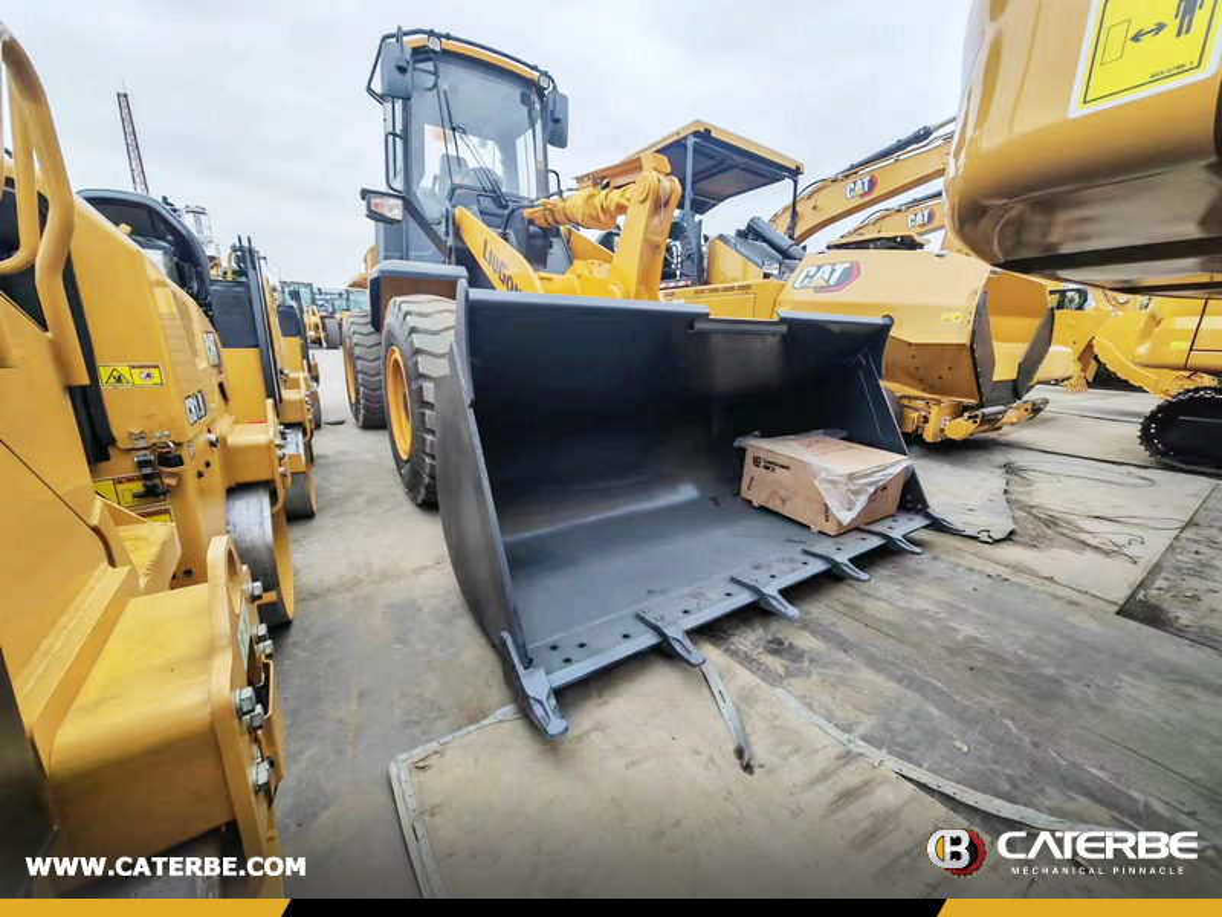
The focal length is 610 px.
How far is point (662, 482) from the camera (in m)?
3.071
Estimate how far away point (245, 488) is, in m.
2.344
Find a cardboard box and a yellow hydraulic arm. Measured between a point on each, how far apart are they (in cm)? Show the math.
Cardboard box: at (824, 480), depth ≈ 278.3 cm
Yellow hydraulic arm: at (591, 211), depth ≈ 371.9 cm
Gap in the image plane ≈ 194.1 cm
Depth gap = 371.9 - 278.3 = 93.6 cm
Total distance = √(gap in the image plane² + depth gap²) = √(194.1² + 93.6²) = 215.5 cm
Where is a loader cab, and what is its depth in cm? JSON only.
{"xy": [463, 147], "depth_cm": 423.9}
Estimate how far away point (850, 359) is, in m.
3.277
